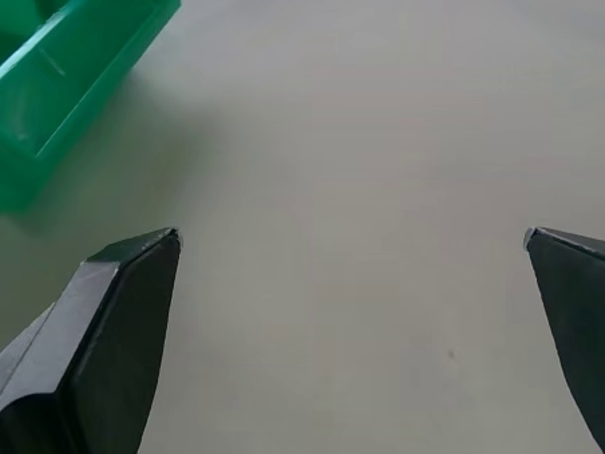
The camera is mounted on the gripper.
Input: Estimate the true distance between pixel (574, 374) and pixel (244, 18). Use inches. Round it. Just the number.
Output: 9
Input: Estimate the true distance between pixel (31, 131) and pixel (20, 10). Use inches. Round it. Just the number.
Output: 4
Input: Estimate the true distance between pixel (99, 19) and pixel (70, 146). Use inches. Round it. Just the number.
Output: 2
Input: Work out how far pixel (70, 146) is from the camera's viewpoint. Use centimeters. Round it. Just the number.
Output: 19
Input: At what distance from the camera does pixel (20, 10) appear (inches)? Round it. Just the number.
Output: 9
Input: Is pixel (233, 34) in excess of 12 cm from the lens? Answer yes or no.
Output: Yes
